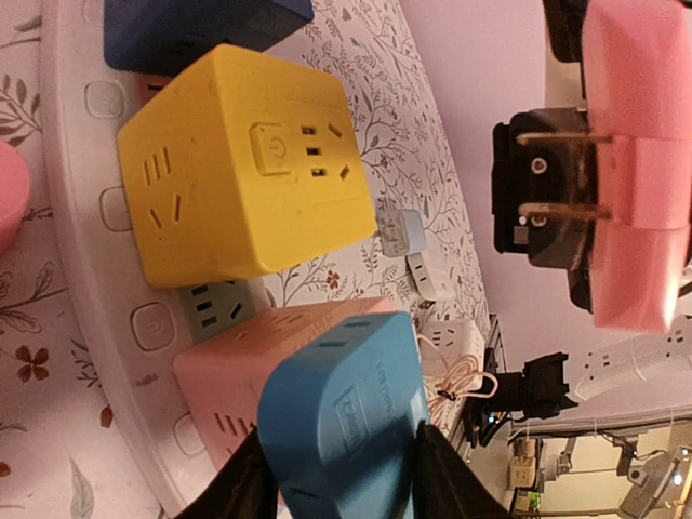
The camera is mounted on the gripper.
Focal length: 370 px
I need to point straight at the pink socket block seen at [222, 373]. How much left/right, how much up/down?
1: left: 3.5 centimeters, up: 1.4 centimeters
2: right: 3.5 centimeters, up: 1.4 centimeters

1

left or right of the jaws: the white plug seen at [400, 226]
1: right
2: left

1

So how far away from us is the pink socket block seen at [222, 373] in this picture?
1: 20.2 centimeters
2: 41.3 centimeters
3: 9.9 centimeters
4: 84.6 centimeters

3

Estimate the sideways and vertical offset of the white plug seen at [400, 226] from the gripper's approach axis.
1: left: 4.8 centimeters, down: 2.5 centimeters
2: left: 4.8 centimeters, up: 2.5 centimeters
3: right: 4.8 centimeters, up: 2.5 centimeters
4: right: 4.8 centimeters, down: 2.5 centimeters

4

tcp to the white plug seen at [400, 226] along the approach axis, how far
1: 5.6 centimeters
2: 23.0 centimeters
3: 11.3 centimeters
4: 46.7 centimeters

2

